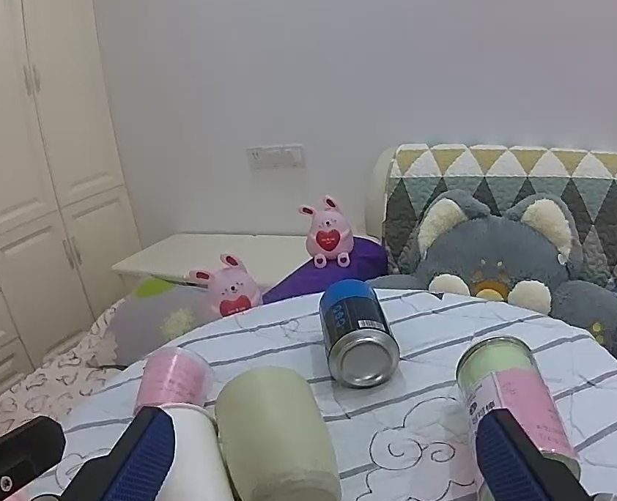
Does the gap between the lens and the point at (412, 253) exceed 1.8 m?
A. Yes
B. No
B
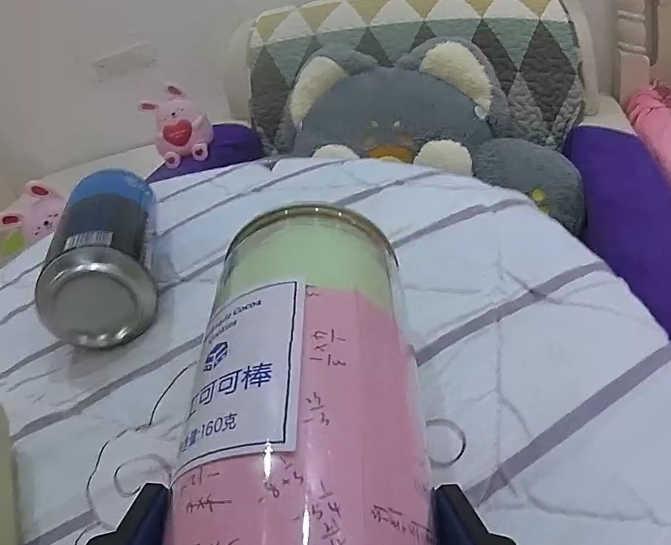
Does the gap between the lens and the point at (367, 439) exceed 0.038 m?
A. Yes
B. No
A
